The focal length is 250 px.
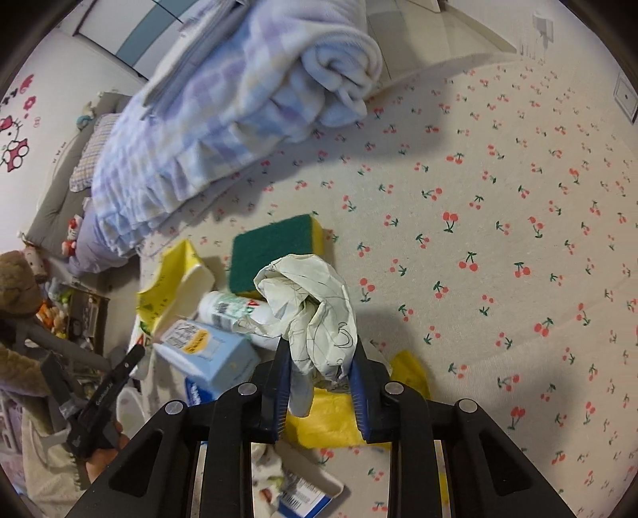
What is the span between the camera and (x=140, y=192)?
280 mm

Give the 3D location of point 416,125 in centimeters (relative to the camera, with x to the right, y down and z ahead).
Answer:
(9.7, -15.8, 20.1)

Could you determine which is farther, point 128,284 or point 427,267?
point 128,284

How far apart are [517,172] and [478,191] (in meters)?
0.049

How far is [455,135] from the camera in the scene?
18.0cm

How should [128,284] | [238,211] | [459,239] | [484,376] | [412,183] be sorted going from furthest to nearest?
[128,284] > [238,211] > [412,183] > [459,239] > [484,376]

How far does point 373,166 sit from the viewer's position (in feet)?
0.695

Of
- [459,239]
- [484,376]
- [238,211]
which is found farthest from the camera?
[238,211]

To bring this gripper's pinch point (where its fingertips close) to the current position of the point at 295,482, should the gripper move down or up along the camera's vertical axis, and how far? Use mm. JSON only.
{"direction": "down", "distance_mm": 123}

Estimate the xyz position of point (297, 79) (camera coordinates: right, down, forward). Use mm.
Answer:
(-20, -168, 154)

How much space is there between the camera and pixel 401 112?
21.3 cm

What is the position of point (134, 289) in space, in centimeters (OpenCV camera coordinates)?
(-101.3, 4.6, 104.9)

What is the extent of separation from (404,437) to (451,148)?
230 millimetres

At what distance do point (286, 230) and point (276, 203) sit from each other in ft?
0.239

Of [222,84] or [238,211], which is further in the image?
[238,211]

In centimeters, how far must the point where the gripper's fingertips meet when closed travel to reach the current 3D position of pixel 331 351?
2.8

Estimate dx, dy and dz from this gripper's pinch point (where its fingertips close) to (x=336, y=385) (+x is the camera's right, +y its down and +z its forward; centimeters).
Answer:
(0.6, 1.3, -2.1)

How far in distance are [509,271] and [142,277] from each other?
0.522m

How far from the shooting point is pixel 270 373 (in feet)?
0.280

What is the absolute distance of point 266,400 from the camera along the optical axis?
0.237ft

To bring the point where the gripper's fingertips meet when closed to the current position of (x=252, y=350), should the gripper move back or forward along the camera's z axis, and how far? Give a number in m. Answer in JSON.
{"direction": "forward", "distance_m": 0.061}

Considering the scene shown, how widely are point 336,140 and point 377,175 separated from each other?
0.074 metres

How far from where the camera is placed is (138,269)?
106.5 centimetres

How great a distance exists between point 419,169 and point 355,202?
6.7 centimetres

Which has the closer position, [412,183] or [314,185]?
[412,183]

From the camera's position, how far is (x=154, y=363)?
0.296 m

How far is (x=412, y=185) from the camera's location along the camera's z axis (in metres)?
0.191
